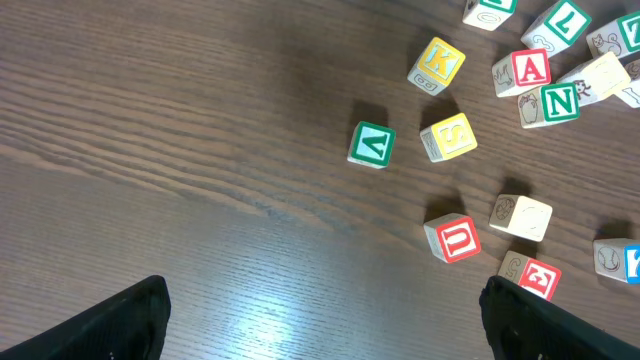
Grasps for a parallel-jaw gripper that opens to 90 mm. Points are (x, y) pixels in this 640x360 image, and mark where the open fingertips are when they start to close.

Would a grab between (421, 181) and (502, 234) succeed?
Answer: No

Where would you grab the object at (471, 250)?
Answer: [[415, 248], [478, 224]]

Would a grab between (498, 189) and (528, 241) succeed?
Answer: Yes

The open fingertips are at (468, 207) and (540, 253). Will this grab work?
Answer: No

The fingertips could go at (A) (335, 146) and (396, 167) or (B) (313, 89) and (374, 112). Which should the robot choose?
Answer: A

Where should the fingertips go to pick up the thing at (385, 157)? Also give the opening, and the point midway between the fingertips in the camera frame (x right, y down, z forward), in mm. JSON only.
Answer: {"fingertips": [[338, 140], [398, 155]], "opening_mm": 53, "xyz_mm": [40, -29, 280]}

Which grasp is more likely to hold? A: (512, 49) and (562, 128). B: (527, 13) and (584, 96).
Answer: A

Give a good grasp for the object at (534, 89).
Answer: [[502, 51], [557, 130]]

